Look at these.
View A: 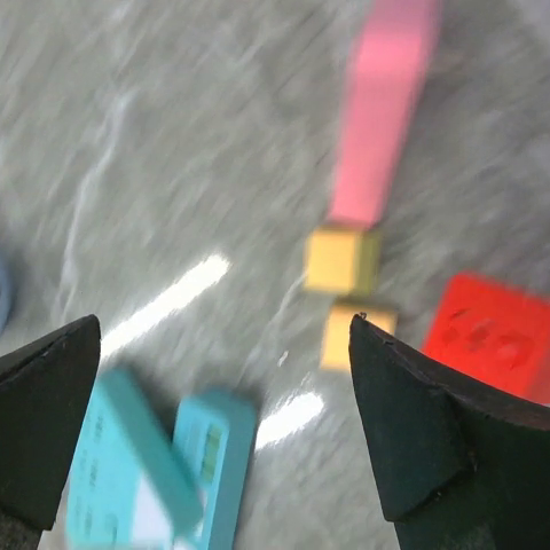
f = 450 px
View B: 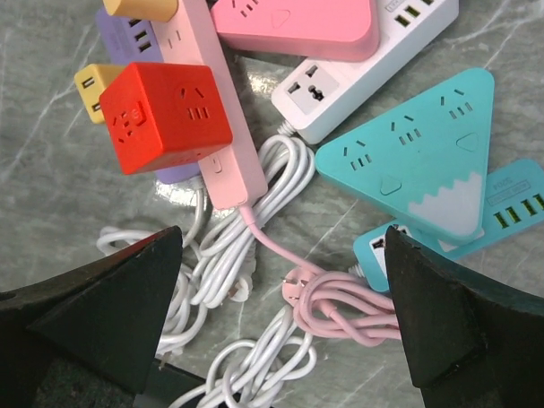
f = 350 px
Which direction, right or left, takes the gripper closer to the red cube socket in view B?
left
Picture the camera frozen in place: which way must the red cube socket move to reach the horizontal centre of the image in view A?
left
